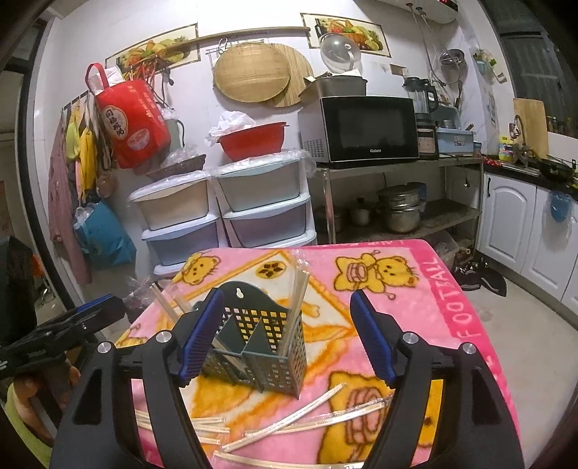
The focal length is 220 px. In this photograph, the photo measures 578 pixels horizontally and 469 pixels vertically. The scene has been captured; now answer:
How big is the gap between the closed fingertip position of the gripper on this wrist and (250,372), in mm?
204

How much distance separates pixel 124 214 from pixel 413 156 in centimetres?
141.9

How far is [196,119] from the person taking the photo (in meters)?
0.921

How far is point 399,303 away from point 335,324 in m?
0.142

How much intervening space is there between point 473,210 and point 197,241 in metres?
1.636

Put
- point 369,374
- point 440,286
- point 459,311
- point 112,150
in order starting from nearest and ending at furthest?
point 369,374 → point 459,311 → point 440,286 → point 112,150

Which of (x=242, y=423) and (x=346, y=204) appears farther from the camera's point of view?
(x=346, y=204)

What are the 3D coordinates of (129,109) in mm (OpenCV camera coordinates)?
(-634, -517, 612)

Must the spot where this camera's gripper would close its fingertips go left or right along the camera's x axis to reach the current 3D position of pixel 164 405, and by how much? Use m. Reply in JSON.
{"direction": "left", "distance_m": 0.037}

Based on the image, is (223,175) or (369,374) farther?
(223,175)

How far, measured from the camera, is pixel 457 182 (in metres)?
1.235

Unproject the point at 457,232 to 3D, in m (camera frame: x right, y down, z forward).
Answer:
(1.201, -0.036, 1.222)

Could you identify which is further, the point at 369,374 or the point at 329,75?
the point at 329,75

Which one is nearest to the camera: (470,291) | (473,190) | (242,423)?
(242,423)

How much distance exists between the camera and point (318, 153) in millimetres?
873

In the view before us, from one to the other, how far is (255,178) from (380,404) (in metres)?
0.725

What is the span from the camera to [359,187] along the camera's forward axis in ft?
4.006

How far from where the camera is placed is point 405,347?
0.224ft

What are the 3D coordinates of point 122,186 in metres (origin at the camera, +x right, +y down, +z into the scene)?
(-0.858, -0.267, 0.905)

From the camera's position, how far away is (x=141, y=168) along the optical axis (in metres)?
0.887

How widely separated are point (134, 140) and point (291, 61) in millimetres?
851

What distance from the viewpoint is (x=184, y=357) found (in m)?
0.067

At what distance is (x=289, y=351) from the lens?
22.6 centimetres

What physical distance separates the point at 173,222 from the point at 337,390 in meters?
0.788

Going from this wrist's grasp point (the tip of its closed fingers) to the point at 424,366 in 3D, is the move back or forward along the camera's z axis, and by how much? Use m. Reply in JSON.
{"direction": "back", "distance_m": 0.073}

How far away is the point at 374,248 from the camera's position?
63.0 centimetres

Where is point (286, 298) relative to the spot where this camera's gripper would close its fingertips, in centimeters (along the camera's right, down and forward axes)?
(-0.1, 10.3, 36.1)
